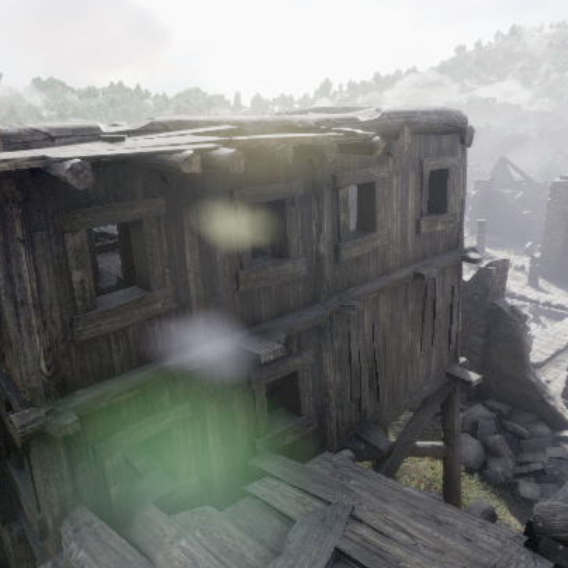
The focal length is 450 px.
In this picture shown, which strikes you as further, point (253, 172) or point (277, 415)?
point (277, 415)

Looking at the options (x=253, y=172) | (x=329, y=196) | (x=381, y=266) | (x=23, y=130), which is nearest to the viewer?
(x=23, y=130)

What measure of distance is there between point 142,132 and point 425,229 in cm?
620

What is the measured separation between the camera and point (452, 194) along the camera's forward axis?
32.2ft

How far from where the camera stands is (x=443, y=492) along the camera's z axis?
12669 mm

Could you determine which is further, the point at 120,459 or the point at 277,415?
the point at 277,415

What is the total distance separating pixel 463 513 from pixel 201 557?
291 cm

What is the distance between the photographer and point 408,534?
5.00 meters

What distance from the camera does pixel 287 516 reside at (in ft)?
17.6

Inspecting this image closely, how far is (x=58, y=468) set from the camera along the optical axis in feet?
15.7

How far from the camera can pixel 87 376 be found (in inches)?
196

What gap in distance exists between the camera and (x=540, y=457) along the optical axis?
48.0 feet

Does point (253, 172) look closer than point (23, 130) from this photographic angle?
No

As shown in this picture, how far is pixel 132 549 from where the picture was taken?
4.69 meters

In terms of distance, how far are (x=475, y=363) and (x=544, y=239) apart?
20.4 metres

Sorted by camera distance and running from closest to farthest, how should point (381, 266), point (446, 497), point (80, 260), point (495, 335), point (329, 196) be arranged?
1. point (80, 260)
2. point (329, 196)
3. point (381, 266)
4. point (446, 497)
5. point (495, 335)

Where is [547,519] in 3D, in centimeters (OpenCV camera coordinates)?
(259, 235, 497)

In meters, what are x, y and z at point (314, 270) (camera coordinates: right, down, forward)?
(0.45, -0.23, 7.44)

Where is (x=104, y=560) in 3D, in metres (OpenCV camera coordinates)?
(-1.89, 2.90, 4.55)

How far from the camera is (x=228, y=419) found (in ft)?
21.7

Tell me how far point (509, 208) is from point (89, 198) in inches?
1807

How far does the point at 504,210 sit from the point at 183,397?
4500 centimetres

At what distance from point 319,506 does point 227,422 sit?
1.78 metres
